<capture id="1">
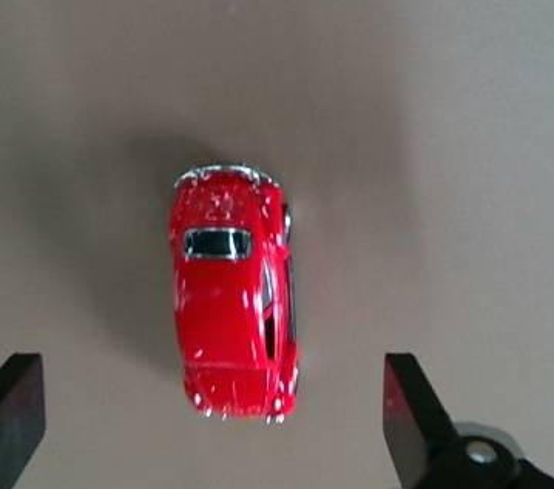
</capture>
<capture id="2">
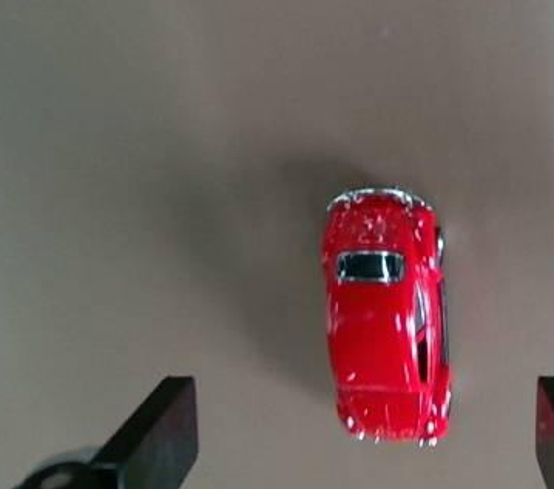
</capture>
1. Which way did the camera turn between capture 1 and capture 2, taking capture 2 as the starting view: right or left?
right
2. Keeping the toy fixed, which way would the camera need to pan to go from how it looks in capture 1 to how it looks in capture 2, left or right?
left
